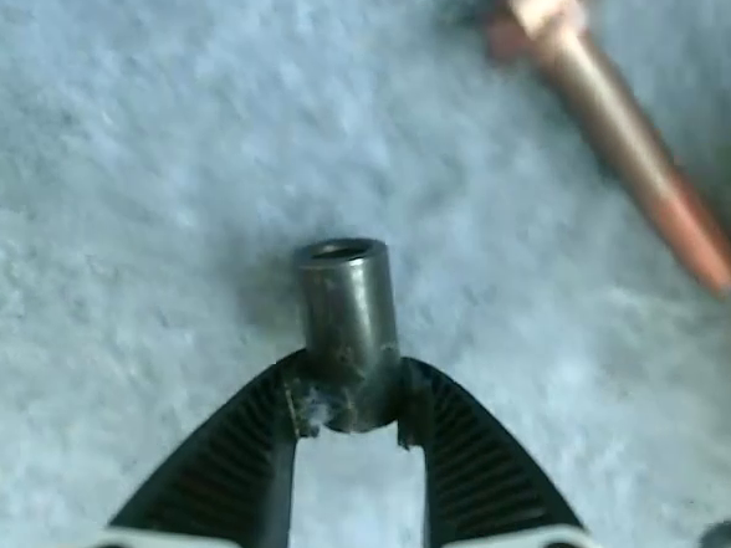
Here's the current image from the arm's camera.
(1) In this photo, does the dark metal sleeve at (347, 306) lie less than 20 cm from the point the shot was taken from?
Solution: Yes
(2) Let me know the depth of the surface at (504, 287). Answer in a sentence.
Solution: I'd estimate 12.0 cm.
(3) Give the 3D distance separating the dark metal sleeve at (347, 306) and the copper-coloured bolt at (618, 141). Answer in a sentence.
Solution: The distance is about 5.6 cm.
